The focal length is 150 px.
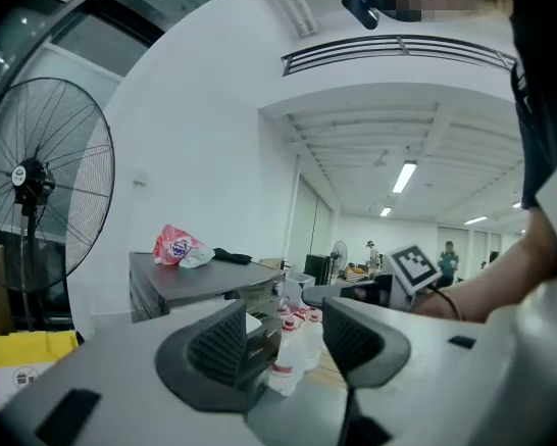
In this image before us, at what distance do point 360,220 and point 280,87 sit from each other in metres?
4.923

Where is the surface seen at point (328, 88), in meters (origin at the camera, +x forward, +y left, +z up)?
(1.142, -0.476, 1.292)

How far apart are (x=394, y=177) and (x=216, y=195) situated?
3.469 m

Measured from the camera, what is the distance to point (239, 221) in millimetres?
1564

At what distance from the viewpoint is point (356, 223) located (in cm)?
513.4

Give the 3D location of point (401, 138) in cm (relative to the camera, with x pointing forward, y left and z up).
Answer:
(171.1, -180.1, 124.8)

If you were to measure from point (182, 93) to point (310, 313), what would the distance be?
196.7 centimetres

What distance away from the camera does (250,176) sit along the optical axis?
163.4 centimetres

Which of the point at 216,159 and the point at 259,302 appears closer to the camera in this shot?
the point at 259,302

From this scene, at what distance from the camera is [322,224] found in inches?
186.93

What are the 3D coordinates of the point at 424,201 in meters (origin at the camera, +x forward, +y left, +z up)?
(3.280, -4.090, 0.594)

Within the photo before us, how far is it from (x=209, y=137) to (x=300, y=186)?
2.218 metres

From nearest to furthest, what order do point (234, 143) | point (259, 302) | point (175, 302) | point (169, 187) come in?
point (175, 302) → point (259, 302) → point (169, 187) → point (234, 143)

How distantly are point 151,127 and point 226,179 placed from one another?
2.452 feet

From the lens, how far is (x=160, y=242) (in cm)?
56.6

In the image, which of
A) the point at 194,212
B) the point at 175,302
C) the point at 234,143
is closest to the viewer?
the point at 175,302

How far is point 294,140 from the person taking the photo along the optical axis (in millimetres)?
2233

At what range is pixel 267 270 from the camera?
77.1cm

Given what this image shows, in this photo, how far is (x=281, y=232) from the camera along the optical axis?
2.375 m

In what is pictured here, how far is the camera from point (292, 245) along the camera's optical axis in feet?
9.897

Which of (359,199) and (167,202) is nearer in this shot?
(167,202)

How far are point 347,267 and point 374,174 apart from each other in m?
3.338

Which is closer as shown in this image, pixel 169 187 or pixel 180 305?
pixel 180 305
